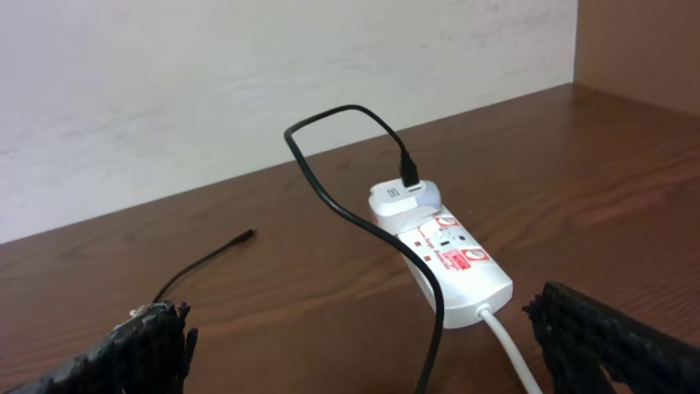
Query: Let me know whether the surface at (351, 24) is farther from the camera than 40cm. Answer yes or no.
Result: Yes
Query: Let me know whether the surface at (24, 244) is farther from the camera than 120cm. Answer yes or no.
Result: No
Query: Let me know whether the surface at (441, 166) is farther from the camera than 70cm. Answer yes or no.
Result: No
